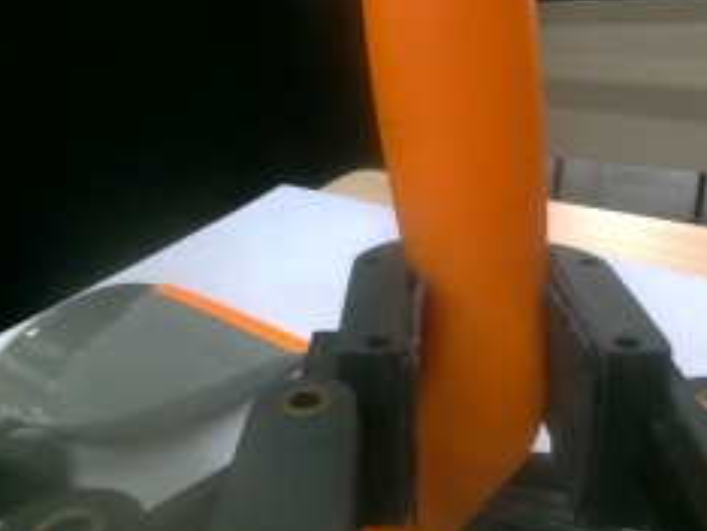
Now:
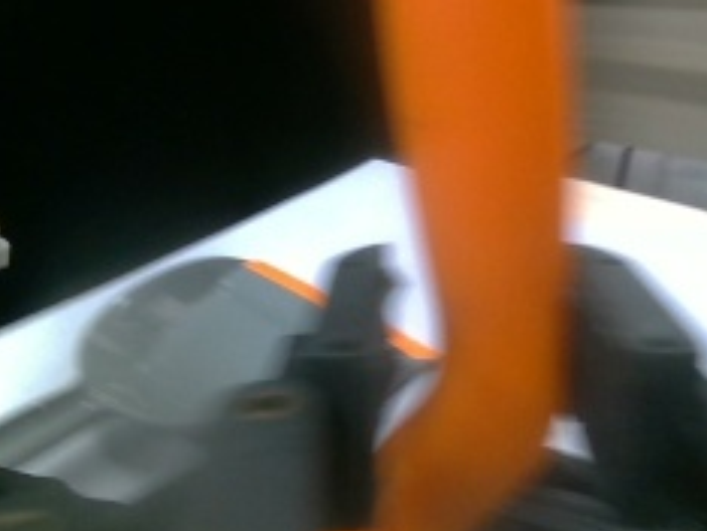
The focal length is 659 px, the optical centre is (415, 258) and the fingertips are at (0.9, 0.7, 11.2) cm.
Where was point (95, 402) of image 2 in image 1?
[2, 416]
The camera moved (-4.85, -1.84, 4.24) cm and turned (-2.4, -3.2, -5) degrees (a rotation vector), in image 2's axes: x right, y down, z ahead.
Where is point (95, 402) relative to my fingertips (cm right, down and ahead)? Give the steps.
In image 1: (2, 416)
Lens distortion: small
Corrected for the turn = (2, 416) rotated by (2.4, 3.2, 5) degrees = (44, 349)
Disparity in y = 349 - 402 = -53 px
Pixels from centre = 349 - 258 = 91 px
Depth = (focal length · move down - pixels from centre · move ahead) / disparity = (659 · (-1.84) - 91 · 4.24) / (-53) = (-1212.56 - 385.84) / (-53) = -1598.4 / (-53) = 30.2 cm
Right of the camera ≈ -14.8 cm
Down from the camera ≈ 6.7 cm
Offset = (right, down, depth) - fingertips = (-14.8, 6.7, 30.2) - (0.9, 0.7, 11.2) = (-15.7, 6.0, 19.0) cm
If I closed now, would that point be between the fingertips? no
